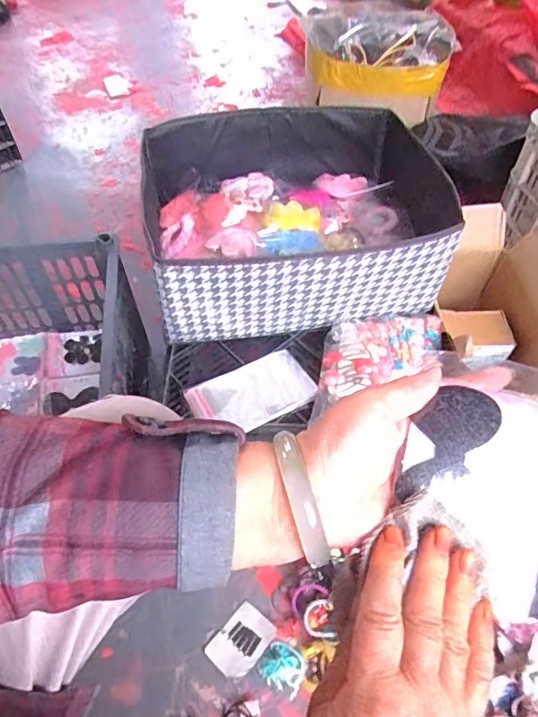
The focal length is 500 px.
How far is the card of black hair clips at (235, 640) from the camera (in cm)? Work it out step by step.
Edges: (264, 616), (218, 669)
Real size ≈ 9.7 cm
Size in the image = √((264 − 218)² + (669 − 616)²) = 70 px
Depth = focal length × real size / size in the image = 500 × 9.7 / 70 = 69.3 cm
